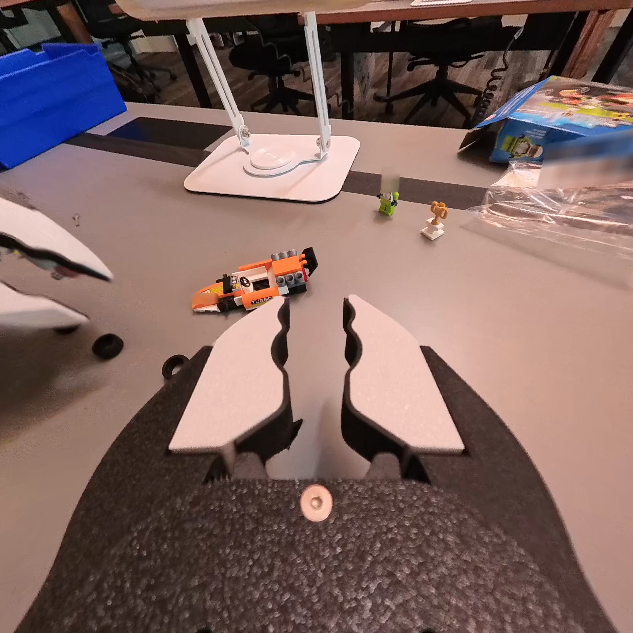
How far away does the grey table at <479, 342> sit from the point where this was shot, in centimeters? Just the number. 20.1
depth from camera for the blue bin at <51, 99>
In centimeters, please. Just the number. 48.1
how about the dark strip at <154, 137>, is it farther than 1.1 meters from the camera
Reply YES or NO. NO.
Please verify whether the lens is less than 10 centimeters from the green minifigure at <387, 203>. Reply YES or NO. NO.
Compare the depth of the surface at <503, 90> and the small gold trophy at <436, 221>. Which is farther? surface at <503, 90>
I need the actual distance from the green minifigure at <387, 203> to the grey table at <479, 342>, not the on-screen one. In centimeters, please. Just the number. 17.1
